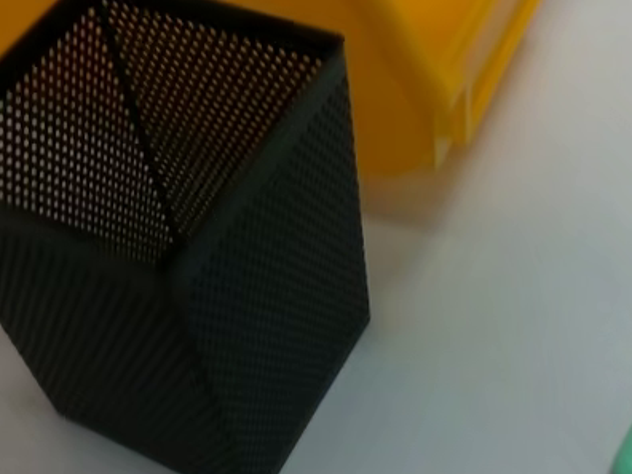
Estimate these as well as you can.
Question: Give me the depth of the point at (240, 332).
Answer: 8.4 inches

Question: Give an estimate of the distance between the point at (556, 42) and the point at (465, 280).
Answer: 4.5 inches

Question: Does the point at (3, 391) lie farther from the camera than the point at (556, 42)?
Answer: No

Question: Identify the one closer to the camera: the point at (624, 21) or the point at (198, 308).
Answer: The point at (198, 308)

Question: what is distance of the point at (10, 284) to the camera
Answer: 8.7 inches

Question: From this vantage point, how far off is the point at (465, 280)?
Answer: 11.9 inches

